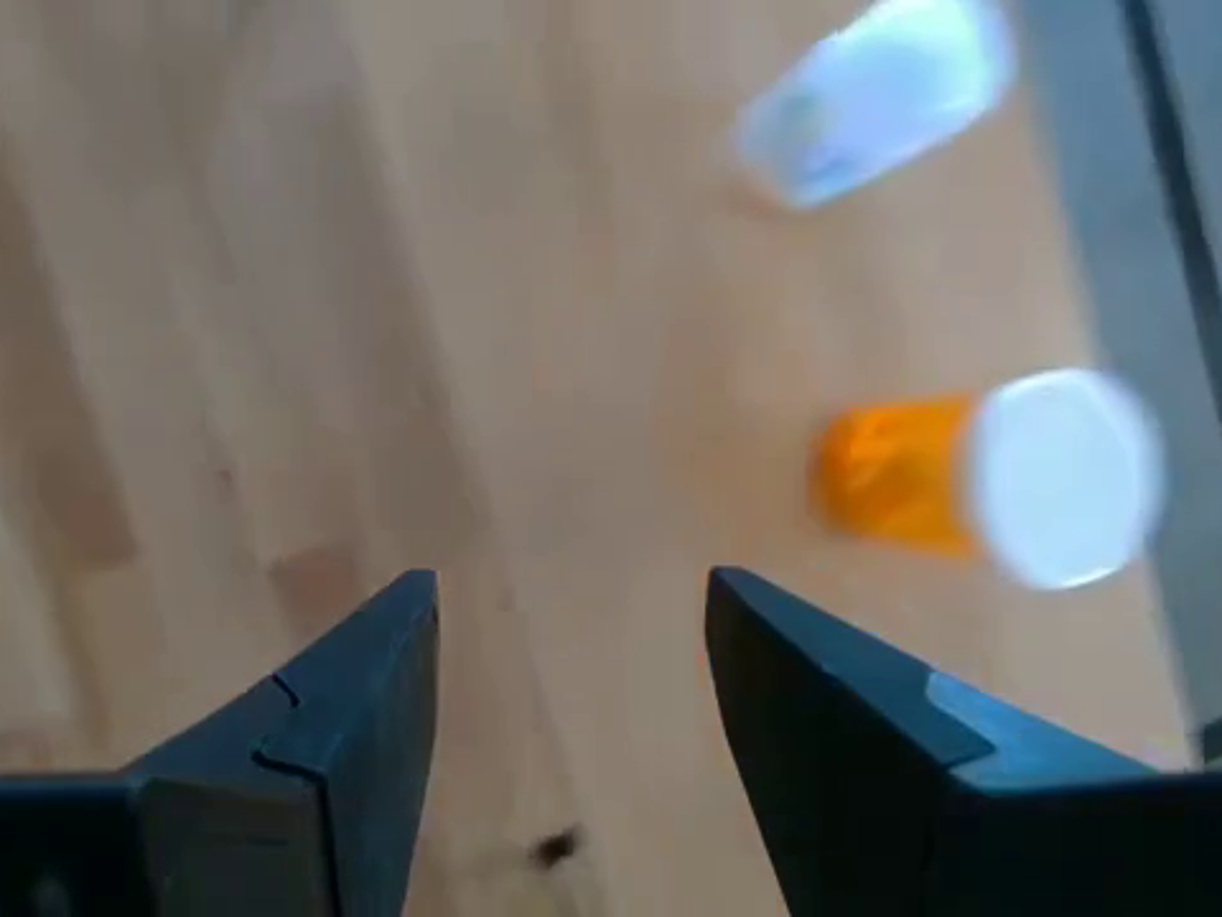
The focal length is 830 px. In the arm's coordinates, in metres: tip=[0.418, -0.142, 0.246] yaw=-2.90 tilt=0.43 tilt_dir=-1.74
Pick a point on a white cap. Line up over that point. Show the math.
White cap: at (1065, 454)
Spot straight below the gripper: (425, 523)
Error right in the image ~ 0.120 m
Error up in the image ~ 0.023 m
Image right, in the arm's axes = (cos(yaw), sin(yaw)) = (cos(-2.90), sin(-2.90)) = (-0.971, -0.239)
Image up, in the arm's axes = (-sin(yaw), cos(yaw)) = (0.239, -0.971)
Move = error right * image right + error up * image up = 0.120 * (-0.971, -0.239) + 0.023 * (0.239, -0.971) = (-0.111, -0.051) m
Target = tip + move = (0.418, -0.142) + (-0.111, -0.051) = (0.307, -0.193) m
Distance to move = sqrt((-0.111)**2 + (-0.051)**2) = 0.122 m
Already lined up (within 0.02 m)? 0.122 >= 0.02, so no
